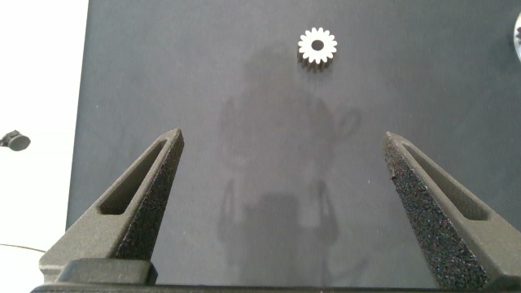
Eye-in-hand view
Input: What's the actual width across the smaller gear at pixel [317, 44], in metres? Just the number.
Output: 0.041
